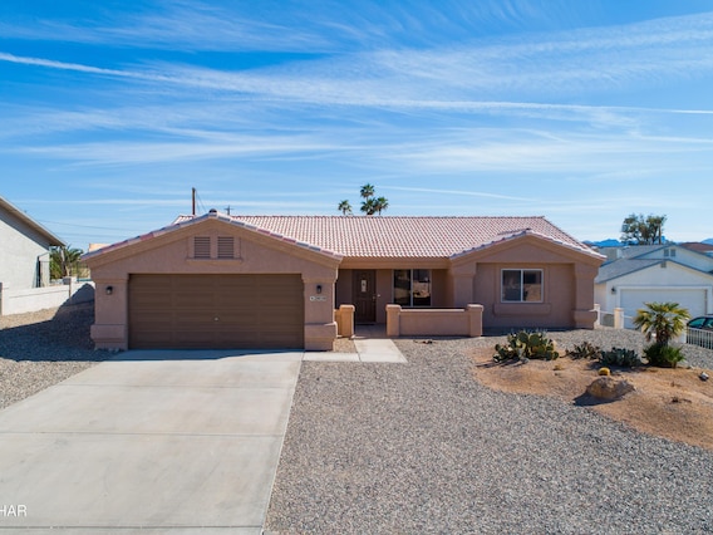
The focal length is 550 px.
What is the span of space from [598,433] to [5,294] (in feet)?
64.6

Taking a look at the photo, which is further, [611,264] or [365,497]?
[611,264]

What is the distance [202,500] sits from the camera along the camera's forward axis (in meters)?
6.05

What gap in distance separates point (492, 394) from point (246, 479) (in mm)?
5839

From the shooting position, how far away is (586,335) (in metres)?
19.3

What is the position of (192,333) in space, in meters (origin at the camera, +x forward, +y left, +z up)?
(15.69, 4.70, -1.89)

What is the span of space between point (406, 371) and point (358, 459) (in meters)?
5.91

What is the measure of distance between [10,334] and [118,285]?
13.1 ft

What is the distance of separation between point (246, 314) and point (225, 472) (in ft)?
30.3

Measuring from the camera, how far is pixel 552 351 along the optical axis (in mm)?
14502

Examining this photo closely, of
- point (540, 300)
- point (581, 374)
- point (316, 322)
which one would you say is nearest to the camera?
point (581, 374)

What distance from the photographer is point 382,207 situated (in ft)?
176

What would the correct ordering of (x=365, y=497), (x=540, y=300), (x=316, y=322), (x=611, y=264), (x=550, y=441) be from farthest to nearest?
(x=611, y=264) → (x=540, y=300) → (x=316, y=322) → (x=550, y=441) → (x=365, y=497)

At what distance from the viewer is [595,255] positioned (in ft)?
68.3

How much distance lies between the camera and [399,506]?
595 cm

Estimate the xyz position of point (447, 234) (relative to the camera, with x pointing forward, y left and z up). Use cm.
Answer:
(2410, -394, 144)

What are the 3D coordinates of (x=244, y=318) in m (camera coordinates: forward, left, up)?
(15.82, 3.24, -1.47)

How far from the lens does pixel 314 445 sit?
7.81 metres

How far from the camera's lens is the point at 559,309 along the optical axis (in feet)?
69.4

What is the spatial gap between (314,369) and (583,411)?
5946mm

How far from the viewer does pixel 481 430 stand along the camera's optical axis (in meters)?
8.63

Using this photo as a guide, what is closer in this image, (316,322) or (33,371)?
(33,371)

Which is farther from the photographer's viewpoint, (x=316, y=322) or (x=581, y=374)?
(x=316, y=322)
